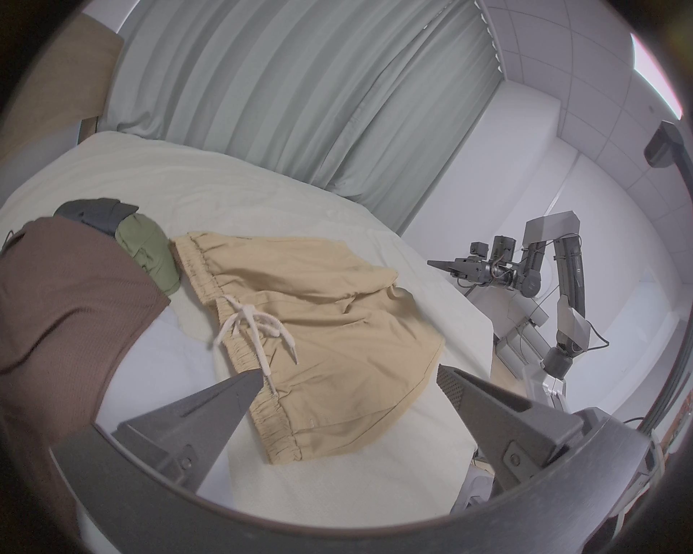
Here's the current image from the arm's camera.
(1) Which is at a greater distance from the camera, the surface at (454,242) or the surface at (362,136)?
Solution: surface at (454,242)
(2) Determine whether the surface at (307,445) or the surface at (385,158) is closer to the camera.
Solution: surface at (307,445)
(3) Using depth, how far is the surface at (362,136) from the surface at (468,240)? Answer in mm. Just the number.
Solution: 1558
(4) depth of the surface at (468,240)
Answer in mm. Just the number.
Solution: 1865
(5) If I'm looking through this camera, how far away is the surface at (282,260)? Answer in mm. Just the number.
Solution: 267
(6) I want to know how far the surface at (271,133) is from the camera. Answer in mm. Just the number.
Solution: 883
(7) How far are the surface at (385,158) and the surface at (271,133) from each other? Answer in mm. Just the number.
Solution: 954
